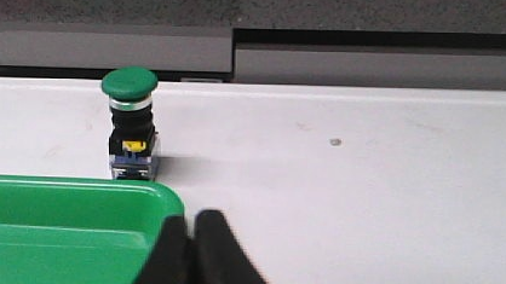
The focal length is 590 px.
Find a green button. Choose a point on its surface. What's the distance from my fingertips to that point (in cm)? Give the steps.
Where the fingertips would meet: pixel (202, 259), depth ~ 11.7 cm
Green button: pixel (127, 85), depth ~ 39.0 cm
Forward = object depth - fingertip depth = 39.0 - 11.7 = 27.3 cm
Right of the fingertips ~ -4.2 cm
Down from the fingertips ~ -3.9 cm
Straight-line distance = sqrt(forward**2 + right**2 + down**2) = sqrt(27.3**2 + (-4.2)**2 + (-3.9)**2) = 27.9 cm
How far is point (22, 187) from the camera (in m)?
0.382
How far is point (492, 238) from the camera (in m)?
0.366
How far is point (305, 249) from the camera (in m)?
0.362
